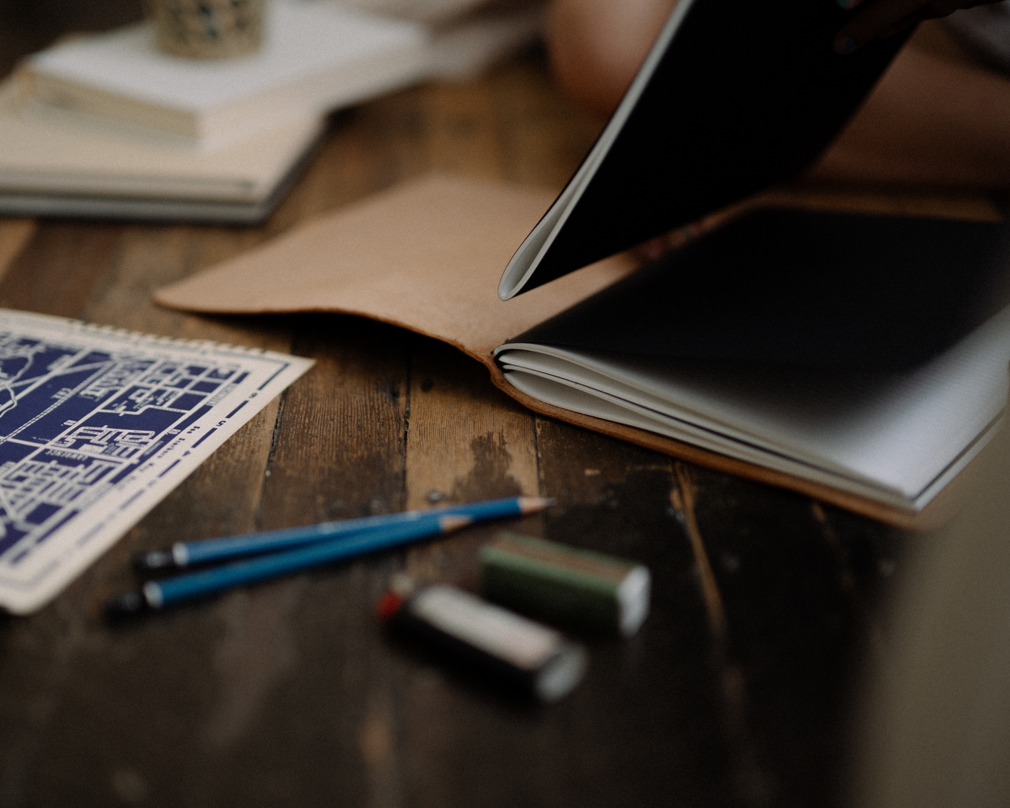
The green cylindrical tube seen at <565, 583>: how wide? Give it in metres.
I'd put it at 0.026 metres.
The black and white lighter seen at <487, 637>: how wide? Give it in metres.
I'd put it at 0.021 metres.
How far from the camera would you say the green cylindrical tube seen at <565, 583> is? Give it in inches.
Roughly 18.0 inches.
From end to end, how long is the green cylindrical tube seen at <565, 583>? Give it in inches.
My estimate is 2.3 inches.
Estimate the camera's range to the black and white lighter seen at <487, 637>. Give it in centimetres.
Approximately 44.0 centimetres.
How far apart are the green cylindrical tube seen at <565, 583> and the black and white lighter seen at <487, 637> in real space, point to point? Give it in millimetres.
It comes to 36 millimetres.
